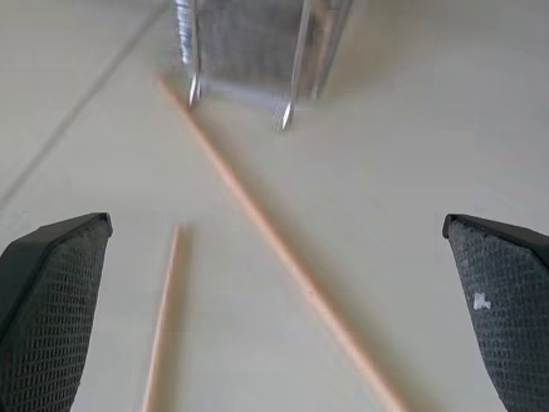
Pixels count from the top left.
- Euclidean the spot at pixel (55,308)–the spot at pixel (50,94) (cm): 25.1
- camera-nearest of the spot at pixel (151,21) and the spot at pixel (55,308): spot at pixel (55,308)
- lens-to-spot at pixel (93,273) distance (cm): 9.2
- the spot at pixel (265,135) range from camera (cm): 27.9
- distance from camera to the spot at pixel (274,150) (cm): 27.5
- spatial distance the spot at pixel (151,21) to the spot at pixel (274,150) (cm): 12.6
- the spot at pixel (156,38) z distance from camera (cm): 30.8
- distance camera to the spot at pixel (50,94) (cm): 28.6
